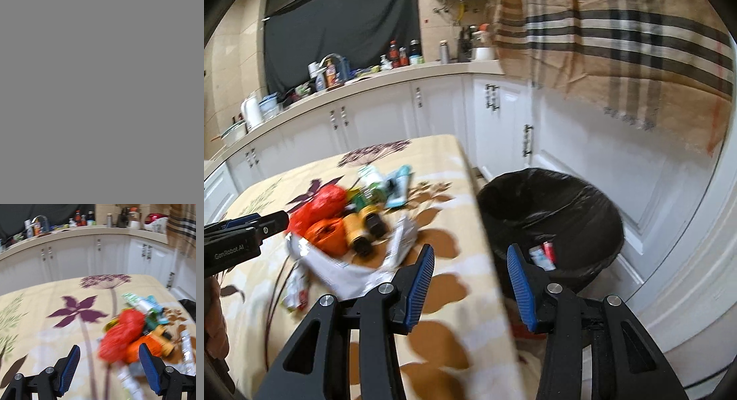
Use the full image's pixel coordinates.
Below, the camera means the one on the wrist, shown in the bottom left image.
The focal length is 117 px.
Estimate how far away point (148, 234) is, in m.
0.658
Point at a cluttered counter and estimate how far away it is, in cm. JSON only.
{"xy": [62, 228], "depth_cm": 105.5}
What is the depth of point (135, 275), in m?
0.399
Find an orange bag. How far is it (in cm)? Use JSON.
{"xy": [135, 353], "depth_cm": 15.1}
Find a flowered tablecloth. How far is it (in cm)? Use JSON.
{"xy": [35, 312], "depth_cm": 25.5}
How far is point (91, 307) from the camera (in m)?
0.268
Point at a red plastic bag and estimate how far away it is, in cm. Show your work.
Pixel: (123, 334)
Endpoints: (110, 328), (131, 343)
Span in the image = sqrt((131 - 110)^2 + (343 - 328)^2) = 26 px
True span ≈ 3.7 cm
Distance from the camera = focal length * true span / span in the image = 117 * 3.7 / 26 = 16.7 cm
